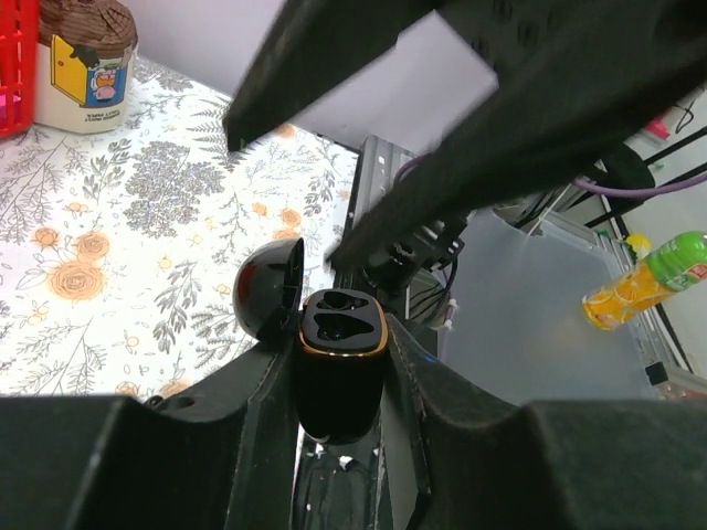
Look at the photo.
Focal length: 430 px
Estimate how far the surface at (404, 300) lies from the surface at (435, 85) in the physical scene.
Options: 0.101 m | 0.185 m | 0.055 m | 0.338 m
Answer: 0.338 m
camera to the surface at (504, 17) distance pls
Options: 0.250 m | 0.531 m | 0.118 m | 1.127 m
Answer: 0.118 m
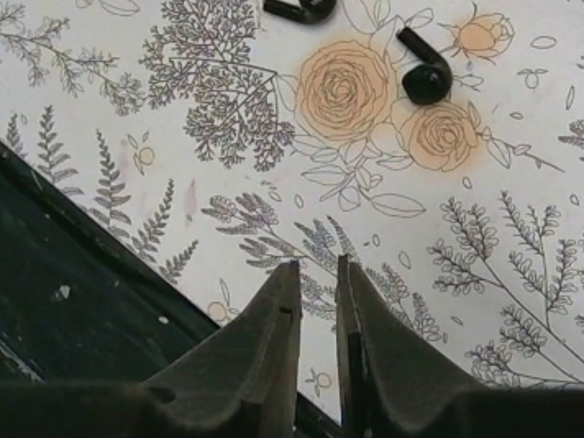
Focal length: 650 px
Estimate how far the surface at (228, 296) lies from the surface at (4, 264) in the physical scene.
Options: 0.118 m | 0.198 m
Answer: 0.118 m
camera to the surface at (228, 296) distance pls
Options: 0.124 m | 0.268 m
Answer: 0.268 m
